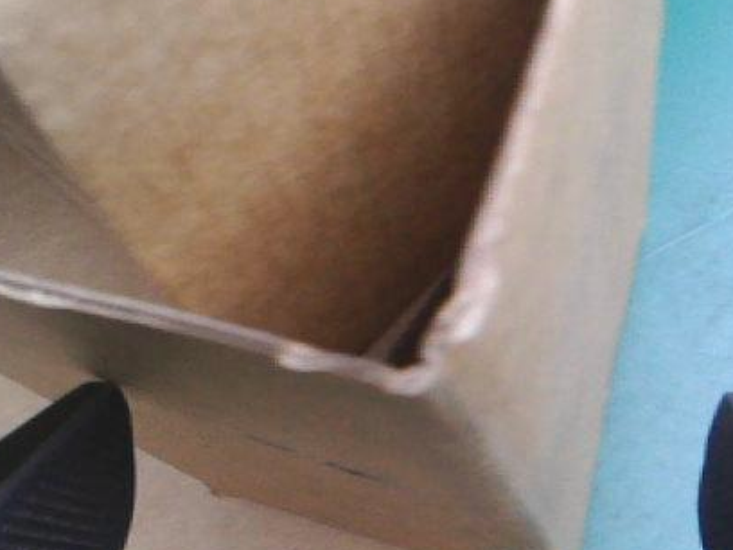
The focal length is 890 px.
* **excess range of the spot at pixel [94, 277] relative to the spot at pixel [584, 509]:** 7 centimetres
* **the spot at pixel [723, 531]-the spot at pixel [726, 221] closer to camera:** The spot at pixel [723, 531]
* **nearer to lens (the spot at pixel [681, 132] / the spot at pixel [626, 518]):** The spot at pixel [626, 518]
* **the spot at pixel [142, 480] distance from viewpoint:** 27 centimetres
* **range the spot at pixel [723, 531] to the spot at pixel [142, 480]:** 19 centimetres
